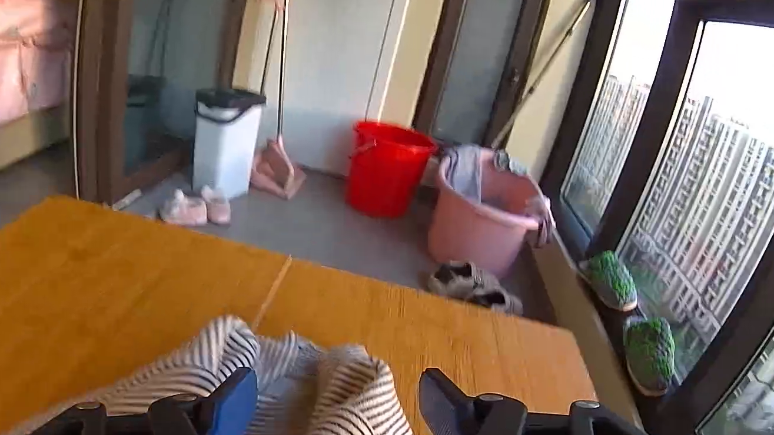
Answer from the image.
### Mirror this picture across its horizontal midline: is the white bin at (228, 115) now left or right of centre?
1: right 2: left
2

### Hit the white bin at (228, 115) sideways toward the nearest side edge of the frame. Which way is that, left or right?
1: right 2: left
2

